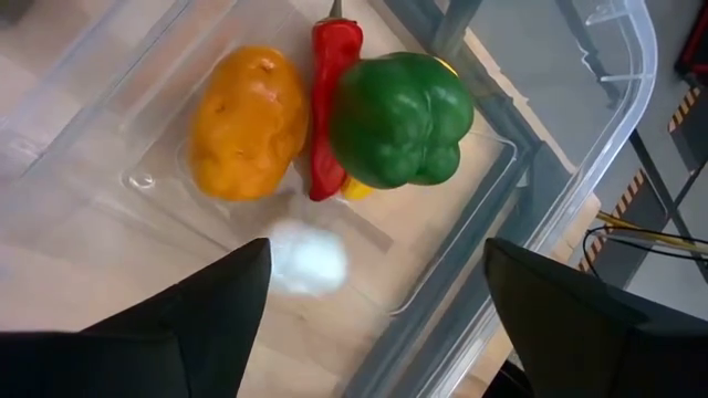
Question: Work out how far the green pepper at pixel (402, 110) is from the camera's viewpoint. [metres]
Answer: 0.176 metres

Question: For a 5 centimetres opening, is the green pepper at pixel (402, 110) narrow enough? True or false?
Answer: false

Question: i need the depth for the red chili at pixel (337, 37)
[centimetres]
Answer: 22.6 centimetres

